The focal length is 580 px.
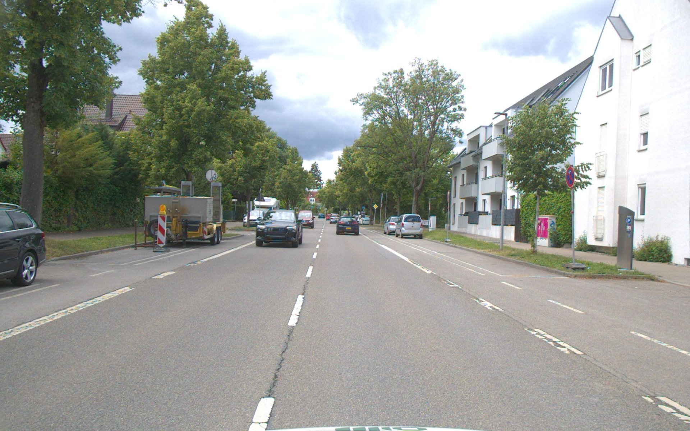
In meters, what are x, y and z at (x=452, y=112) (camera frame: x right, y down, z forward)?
(9.36, -8.72, 53.25)

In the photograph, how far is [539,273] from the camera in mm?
17184

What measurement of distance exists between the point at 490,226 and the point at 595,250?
1945 cm

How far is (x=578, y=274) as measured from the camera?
15.9 metres

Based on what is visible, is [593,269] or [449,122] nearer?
[593,269]

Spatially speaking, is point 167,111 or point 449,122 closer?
point 167,111

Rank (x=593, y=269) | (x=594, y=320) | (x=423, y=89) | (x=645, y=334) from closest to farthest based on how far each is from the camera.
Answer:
(x=645, y=334)
(x=594, y=320)
(x=593, y=269)
(x=423, y=89)

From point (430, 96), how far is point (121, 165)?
1111 inches

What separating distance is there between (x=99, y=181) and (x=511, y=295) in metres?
21.4

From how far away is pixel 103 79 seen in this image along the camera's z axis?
1915cm

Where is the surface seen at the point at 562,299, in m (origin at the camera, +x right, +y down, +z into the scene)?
(4.21, 1.65, 11.52)

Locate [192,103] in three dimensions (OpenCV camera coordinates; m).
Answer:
(-8.48, -5.58, 31.21)

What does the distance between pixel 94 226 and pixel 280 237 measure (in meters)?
10.4

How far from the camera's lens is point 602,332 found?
26.9 feet

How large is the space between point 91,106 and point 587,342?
717 inches

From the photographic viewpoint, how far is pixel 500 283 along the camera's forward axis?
45.7 feet

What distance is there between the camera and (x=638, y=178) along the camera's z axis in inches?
936

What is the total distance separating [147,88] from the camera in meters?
33.4

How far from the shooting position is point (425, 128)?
57485 millimetres

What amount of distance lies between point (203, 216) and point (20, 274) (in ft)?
43.1

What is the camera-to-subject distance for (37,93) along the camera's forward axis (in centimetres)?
1747

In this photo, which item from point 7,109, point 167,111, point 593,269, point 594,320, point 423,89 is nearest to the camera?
point 594,320
